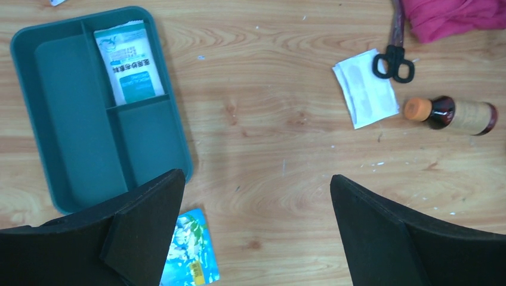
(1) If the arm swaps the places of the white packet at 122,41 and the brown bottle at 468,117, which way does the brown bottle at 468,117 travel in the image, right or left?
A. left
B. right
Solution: A. left
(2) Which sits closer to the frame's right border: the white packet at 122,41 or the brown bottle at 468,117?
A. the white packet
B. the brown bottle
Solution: B. the brown bottle
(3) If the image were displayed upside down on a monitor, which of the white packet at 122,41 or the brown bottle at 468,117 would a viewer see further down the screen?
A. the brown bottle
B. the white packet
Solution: B. the white packet
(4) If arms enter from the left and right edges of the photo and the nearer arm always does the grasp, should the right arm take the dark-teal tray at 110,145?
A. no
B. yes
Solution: A. no
